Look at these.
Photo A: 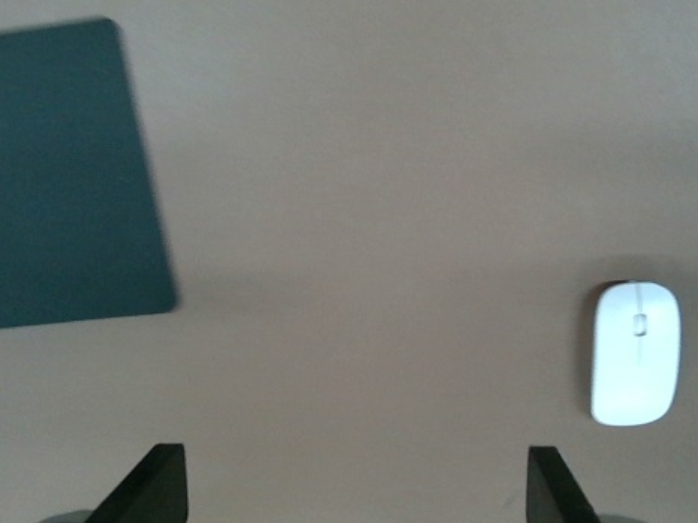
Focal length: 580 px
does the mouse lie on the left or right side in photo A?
Right.
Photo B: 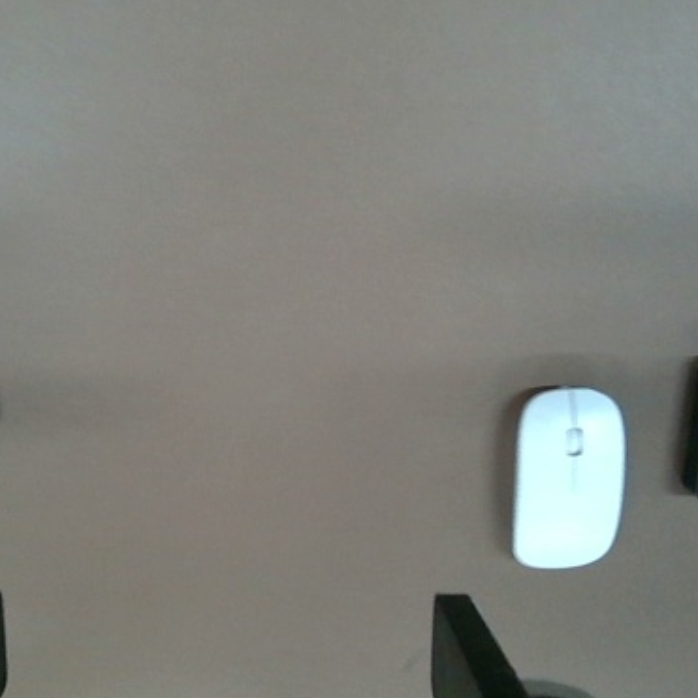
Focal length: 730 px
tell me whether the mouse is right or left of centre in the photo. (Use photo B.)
Right.
